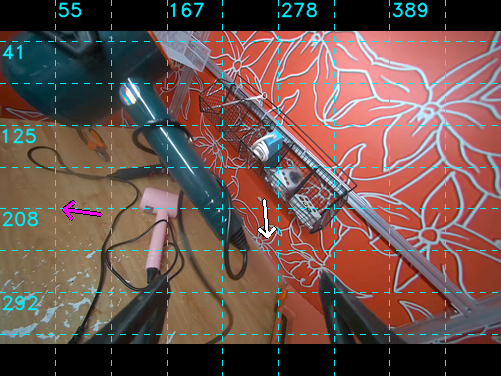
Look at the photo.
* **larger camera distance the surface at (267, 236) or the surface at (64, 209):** The surface at (267, 236)
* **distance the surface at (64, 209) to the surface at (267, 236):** 64.3 cm
